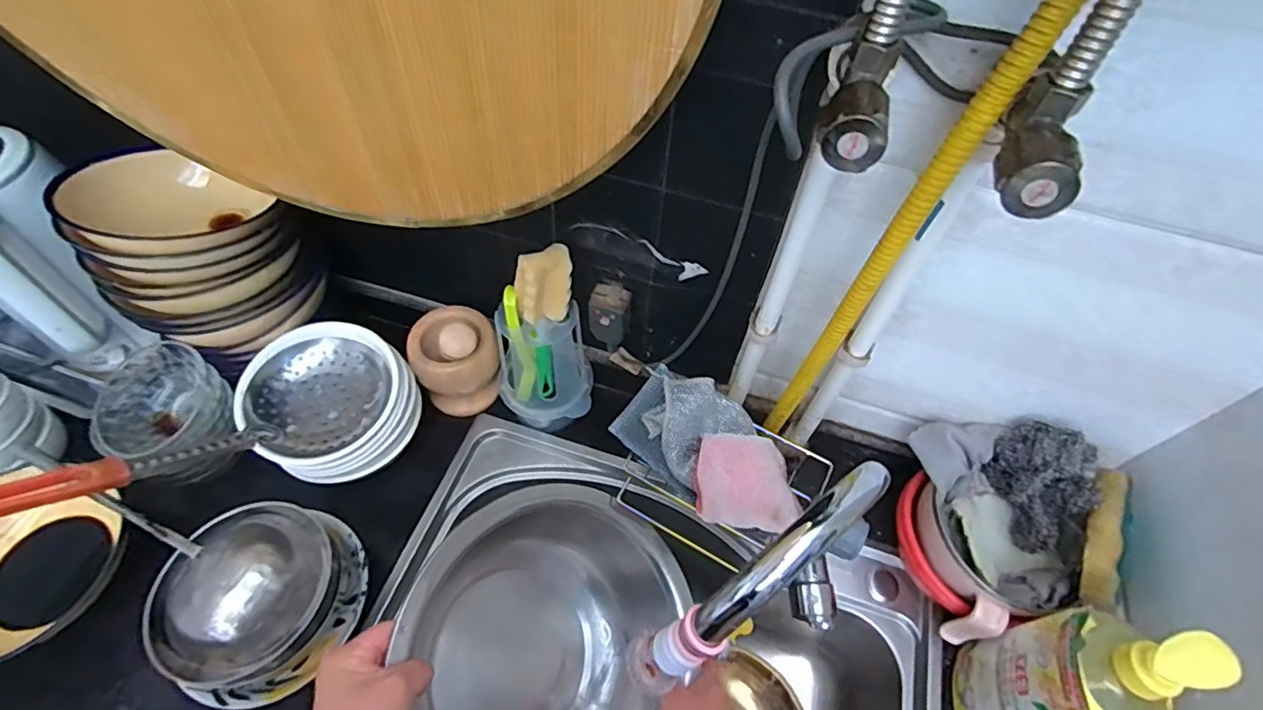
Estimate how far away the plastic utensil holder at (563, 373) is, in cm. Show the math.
Edges: (572, 301), (571, 423)
Actual size ~ 14.1 cm
Apparent size = sqrt((572 - 571)**2 + (423 - 301)**2) = 122 px
Focal length ~ 580 px
Depth = focal length * actual size / apparent size = 580 * 14.1 / 122 = 67.0 cm
